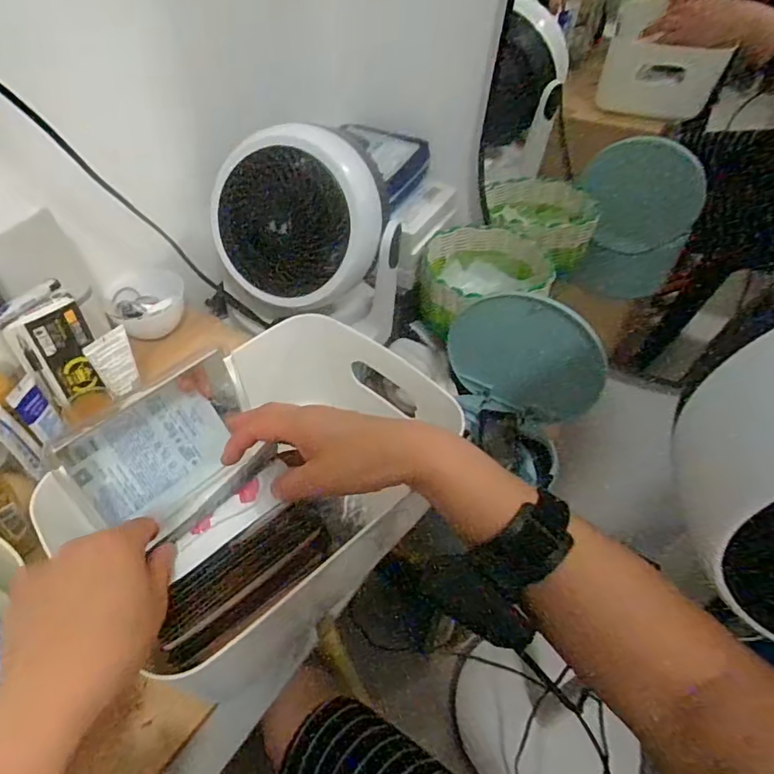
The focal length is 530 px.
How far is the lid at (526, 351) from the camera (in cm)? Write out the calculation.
Endpoints: (447, 359), (606, 359)
Physical span ≈ 19.5 cm
Span in pixels = 606 − 447 = 159 px
Distance = focal length × physical span ÷ span in pixels = 530 × 19.5 ÷ 159 = 65.0 cm
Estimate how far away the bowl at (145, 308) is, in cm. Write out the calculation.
Endpoints: (106, 305), (184, 305)
Physical span ≈ 9.8 cm
Span in pixels = 184 − 106 = 78 px
Distance = focal length × physical span ÷ span in pixels = 530 × 9.8 ÷ 78 = 66.6 cm
